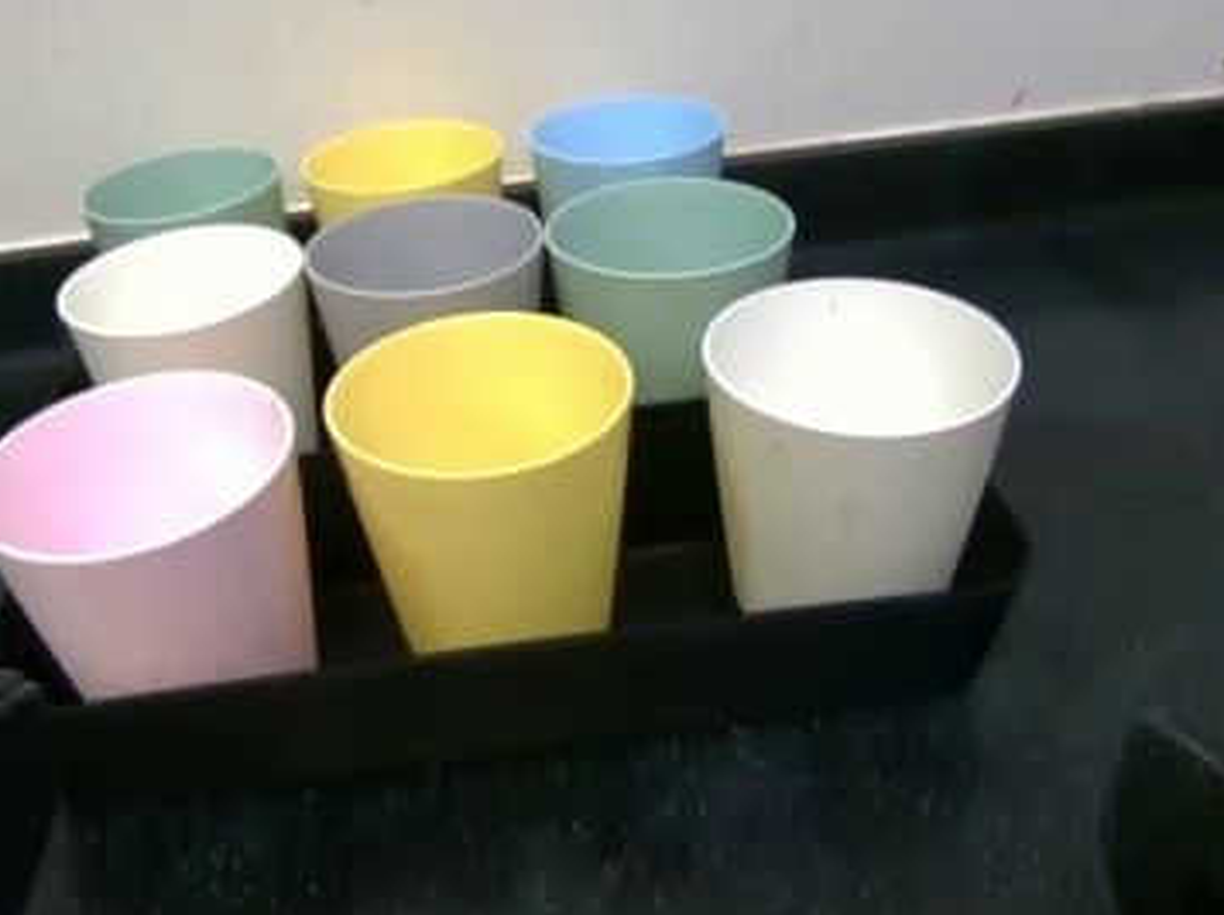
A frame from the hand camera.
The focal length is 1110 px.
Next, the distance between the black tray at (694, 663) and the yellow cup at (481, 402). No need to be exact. 9cm
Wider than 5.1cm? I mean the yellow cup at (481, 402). yes
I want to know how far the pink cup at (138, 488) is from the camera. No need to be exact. 29cm
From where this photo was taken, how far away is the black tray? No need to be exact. 28cm
